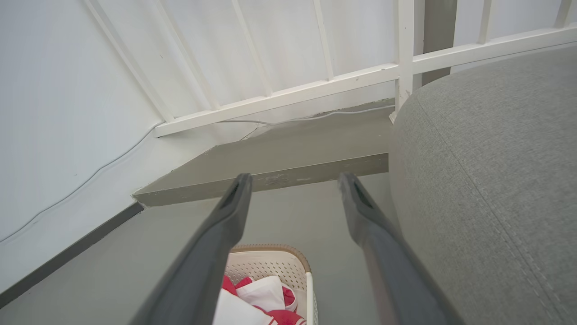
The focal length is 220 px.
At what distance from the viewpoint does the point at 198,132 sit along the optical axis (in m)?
0.908

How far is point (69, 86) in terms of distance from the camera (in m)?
0.628

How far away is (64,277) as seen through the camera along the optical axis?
2.306 ft

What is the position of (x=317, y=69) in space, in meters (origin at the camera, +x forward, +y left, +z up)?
(0.863, -0.108, 0.356)

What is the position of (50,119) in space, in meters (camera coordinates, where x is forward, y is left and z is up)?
(0.626, 0.718, 0.124)

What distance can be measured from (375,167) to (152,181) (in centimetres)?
82.8

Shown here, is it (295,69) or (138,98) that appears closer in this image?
(138,98)

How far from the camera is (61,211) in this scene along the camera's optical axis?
2.343 ft

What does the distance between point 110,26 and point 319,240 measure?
843 millimetres

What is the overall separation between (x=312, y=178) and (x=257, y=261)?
0.326 m

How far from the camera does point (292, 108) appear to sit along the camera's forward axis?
3.013 ft

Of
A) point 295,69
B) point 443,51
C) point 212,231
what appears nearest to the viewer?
point 212,231

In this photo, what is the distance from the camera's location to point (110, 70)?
2.212 feet

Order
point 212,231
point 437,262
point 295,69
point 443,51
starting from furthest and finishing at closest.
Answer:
1. point 295,69
2. point 443,51
3. point 437,262
4. point 212,231

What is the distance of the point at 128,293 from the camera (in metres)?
0.583

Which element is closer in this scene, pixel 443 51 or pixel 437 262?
pixel 437 262

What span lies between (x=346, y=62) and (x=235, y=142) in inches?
21.62

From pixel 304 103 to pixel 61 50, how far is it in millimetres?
783

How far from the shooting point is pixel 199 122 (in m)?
0.770

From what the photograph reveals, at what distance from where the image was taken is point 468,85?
279 mm

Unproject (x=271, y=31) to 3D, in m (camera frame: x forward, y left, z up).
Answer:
(0.803, 0.069, 0.473)

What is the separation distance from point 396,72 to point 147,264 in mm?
909
